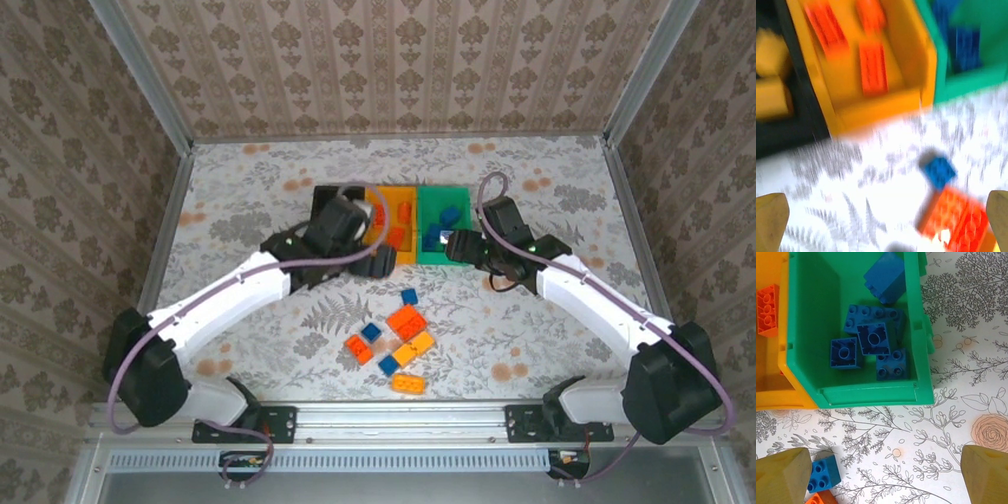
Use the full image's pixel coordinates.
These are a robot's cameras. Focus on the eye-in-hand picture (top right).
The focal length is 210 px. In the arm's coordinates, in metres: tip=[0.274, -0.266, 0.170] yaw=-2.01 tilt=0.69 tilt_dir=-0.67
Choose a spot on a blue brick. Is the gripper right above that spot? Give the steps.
Blue brick: pixel (938, 170)
Where the gripper would land: (863, 183)
Offset right in the image ≈ 0.086 m
Offset up in the image ≈ 0.014 m
Image right, in the arm's axes = (cos(yaw), sin(yaw)) = (cos(-2.01), sin(-2.01)) = (-0.425, -0.905)
Image up, in the arm's axes = (-sin(yaw), cos(yaw)) = (0.905, -0.425)
Move = offset right × image right + offset up × image up = 0.086 × (-0.425, -0.905) + 0.014 × (0.905, -0.425) = (-0.024, -0.084) m
Target = tip + move = (0.274, -0.266) + (-0.024, -0.084) = (0.250, -0.350) m
Distance to move = √((-0.024)² + (-0.084)²) = 0.087 m
Lined up (within 0.02 m)? 0.087 ≥ 0.02, so no
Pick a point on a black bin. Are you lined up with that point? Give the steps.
Black bin: pixel (802, 89)
Where the gripper would land: (863, 183)
Offset right in the image ≈ -0.057 m
Offset up in the image ≈ 0.082 m
Image right, in the arm's axes = (cos(yaw), sin(yaw)) = (cos(-2.01), sin(-2.01)) = (-0.425, -0.905)
Image up, in the arm's axes = (-sin(yaw), cos(yaw)) = (0.905, -0.425)
Move = offset right × image right + offset up × image up = -0.057 × (-0.425, -0.905) + 0.082 × (0.905, -0.425) = (0.098, 0.017) m
Target = tip + move = (0.274, -0.266) + (0.098, 0.017) = (0.372, -0.249) m
Distance to move = √(0.098² + 0.017²) = 0.099 m
Lined up (within 0.02 m)? 0.099 ≥ 0.02, so no
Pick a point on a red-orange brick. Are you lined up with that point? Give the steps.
Red-orange brick: pixel (957, 218)
Where the gripper would land: (863, 183)
Offset right in the image ≈ 0.106 m
Offset up in the image ≈ -0.041 m
Image right, in the arm's axes = (cos(yaw), sin(yaw)) = (cos(-2.01), sin(-2.01)) = (-0.425, -0.905)
Image up, in the arm's axes = (-sin(yaw), cos(yaw)) = (0.905, -0.425)
Move = offset right × image right + offset up × image up = 0.106 × (-0.425, -0.905) + (-0.041) × (0.905, -0.425) = (-0.082, -0.079) m
Target = tip + move = (0.274, -0.266) + (-0.082, -0.079) = (0.192, -0.345) m
Distance to move = √((-0.082)² + (-0.079)²) = 0.114 m
Lined up (within 0.02 m)? 0.114 ≥ 0.02, so no
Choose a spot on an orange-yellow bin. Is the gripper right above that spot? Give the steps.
Orange-yellow bin: pixel (839, 112)
Where the gripper would land: (863, 183)
Offset right in the image ≈ -0.027 m
Offset up in the image ≈ 0.072 m
Image right, in the arm's axes = (cos(yaw), sin(yaw)) = (cos(-2.01), sin(-2.01)) = (-0.425, -0.905)
Image up, in the arm's axes = (-sin(yaw), cos(yaw)) = (0.905, -0.425)
Move = offset right × image right + offset up × image up = -0.027 × (-0.425, -0.905) + 0.072 × (0.905, -0.425) = (0.077, -0.006) m
Target = tip + move = (0.274, -0.266) + (0.077, -0.006) = (0.351, -0.272) m
Distance to move = √(0.077² + (-0.006)²) = 0.077 m
Lined up (within 0.02 m)? 0.077 ≥ 0.02, so no
